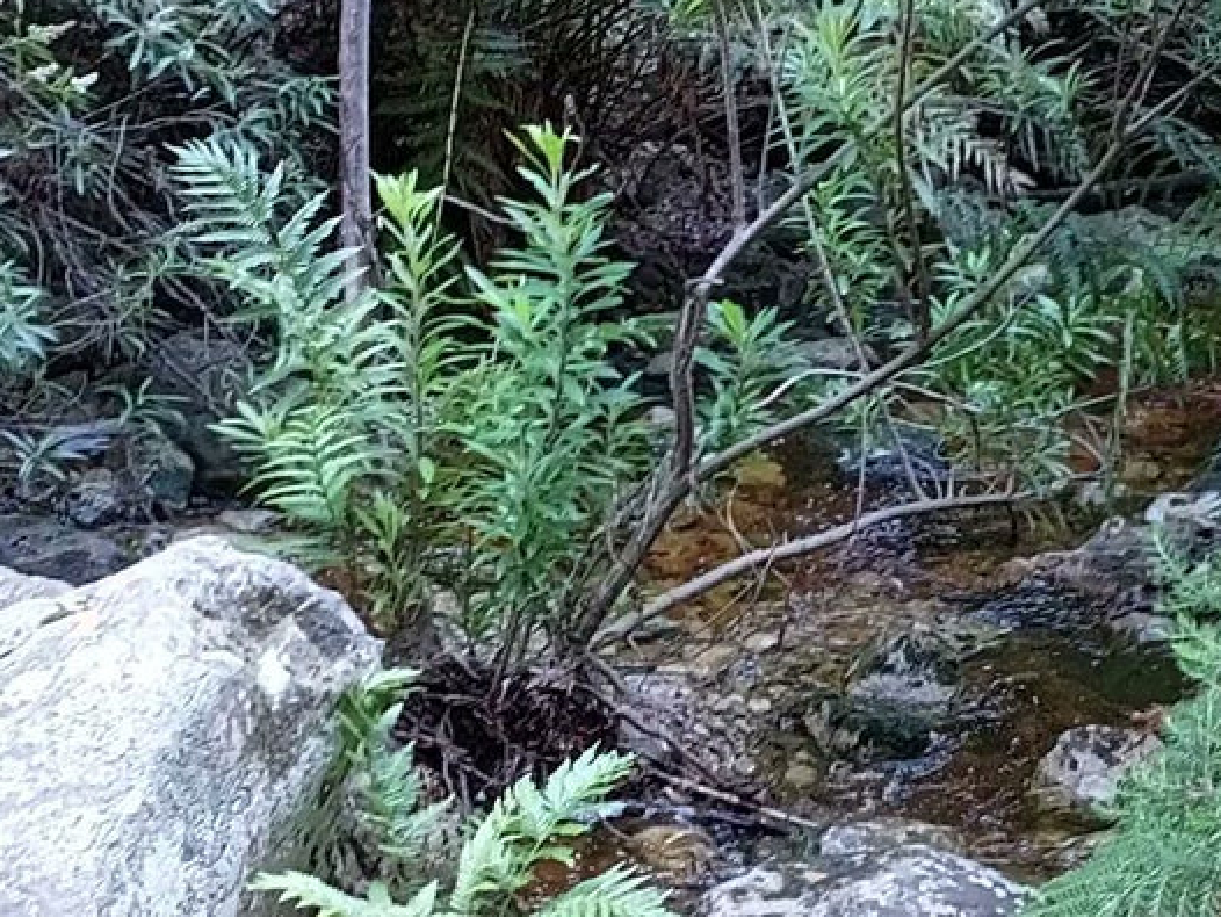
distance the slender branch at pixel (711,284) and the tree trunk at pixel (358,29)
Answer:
About 87 cm.
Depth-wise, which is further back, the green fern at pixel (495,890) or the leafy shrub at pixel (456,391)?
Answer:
The leafy shrub.
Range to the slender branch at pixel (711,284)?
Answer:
About 338 cm.
